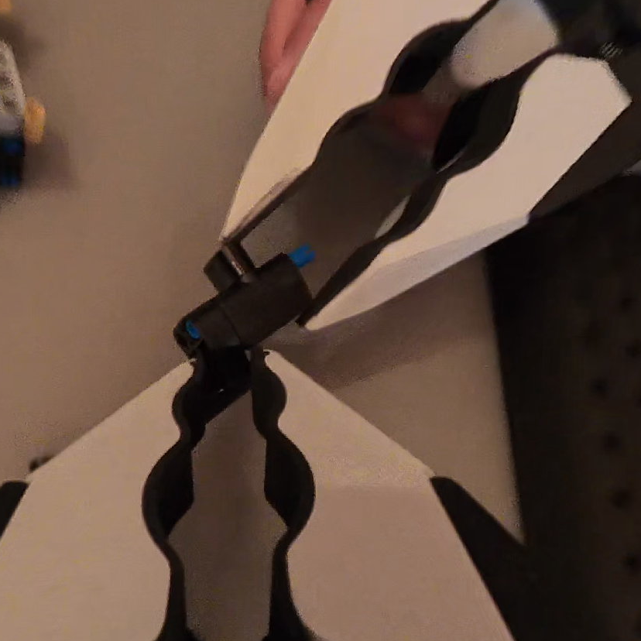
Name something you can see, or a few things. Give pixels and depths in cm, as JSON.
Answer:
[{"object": "small black brick connector", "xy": [246, 307], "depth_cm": 14.9}, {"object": "black perforated strip", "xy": [621, 480], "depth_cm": 23.2}]

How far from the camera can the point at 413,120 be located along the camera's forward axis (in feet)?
0.799

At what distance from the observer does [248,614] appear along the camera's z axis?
6.49 inches

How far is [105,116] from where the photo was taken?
0.226 metres

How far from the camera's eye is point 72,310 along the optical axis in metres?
0.184

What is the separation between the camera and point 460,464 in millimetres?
227
